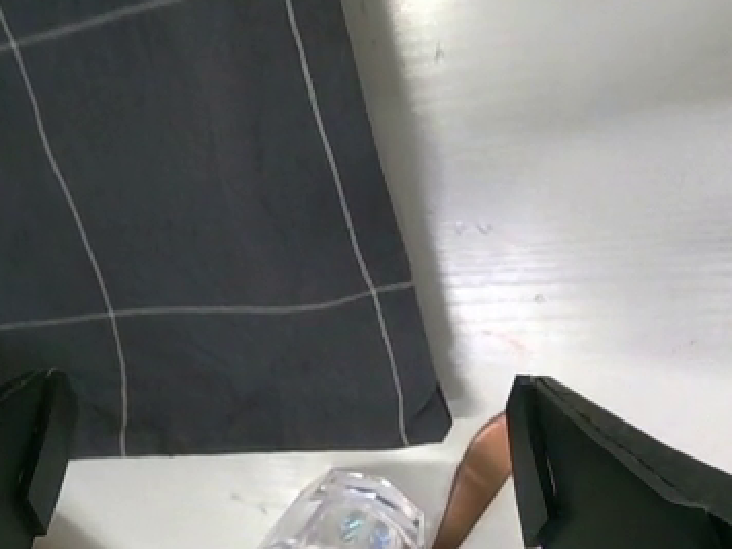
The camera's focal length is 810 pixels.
The camera sees the spot at pixel [566, 208] at a depth of 205 mm.
The distance of the spot at pixel [284, 521] from the spot at pixel [566, 208] is about 129 mm.
The distance from the camera to the spot at pixel [371, 393] is 237 mm.
